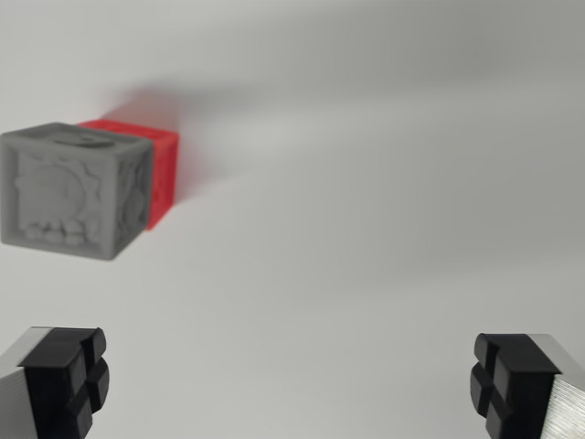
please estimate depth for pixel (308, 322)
0.356m.
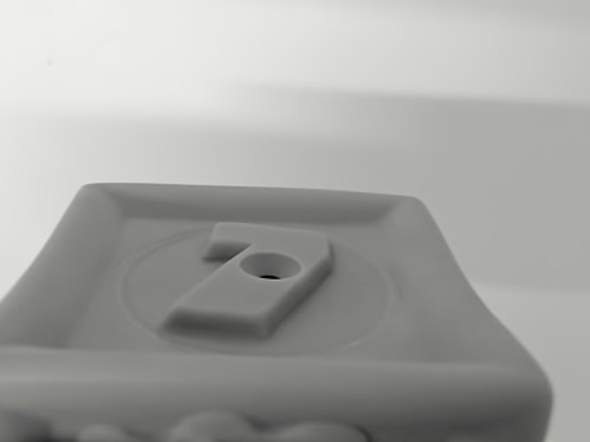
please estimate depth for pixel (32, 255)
0.210m.
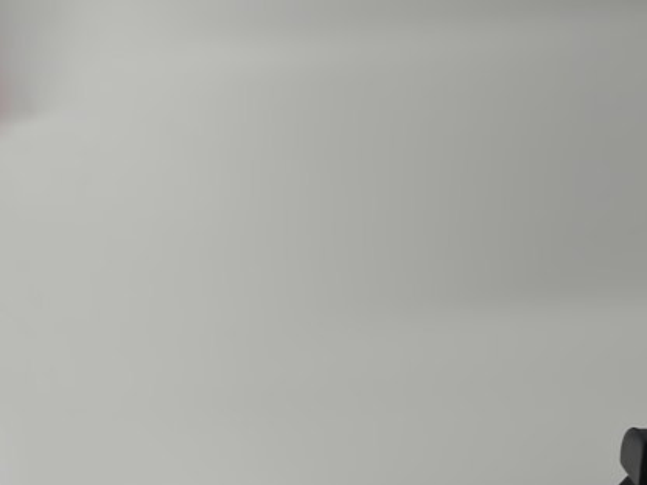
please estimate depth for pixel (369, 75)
0.361m.
